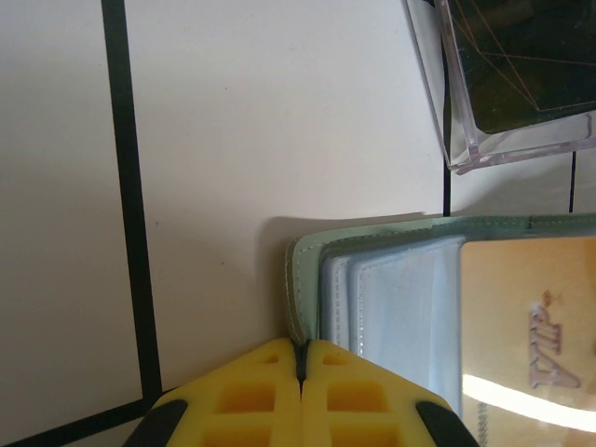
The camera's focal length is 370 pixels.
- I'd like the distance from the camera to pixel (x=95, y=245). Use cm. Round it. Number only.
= 7
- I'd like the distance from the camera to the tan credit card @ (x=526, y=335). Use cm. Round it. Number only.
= 12
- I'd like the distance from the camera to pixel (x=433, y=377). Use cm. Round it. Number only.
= 12
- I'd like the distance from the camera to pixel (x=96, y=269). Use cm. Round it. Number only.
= 7
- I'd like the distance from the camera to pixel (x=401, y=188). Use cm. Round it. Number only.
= 11
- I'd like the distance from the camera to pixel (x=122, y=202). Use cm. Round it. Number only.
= 7
